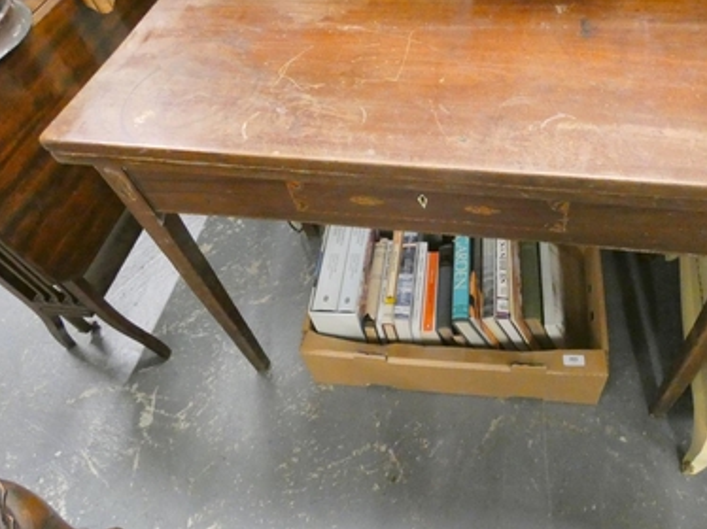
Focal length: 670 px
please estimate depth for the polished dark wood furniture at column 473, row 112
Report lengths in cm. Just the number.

72.2

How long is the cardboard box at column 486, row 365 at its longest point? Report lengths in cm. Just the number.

46.5

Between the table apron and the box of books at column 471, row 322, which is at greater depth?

box of books

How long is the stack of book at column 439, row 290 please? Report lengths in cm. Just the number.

40.4

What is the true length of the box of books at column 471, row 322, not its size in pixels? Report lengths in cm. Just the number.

48.0

